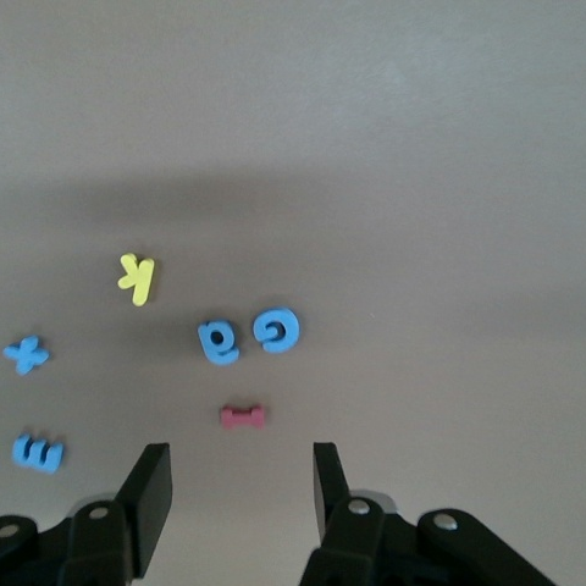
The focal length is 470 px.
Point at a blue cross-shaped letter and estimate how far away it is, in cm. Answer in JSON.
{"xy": [28, 357], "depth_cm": 34.9}
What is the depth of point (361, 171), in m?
0.30
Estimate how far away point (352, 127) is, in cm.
29.6
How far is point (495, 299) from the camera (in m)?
0.33
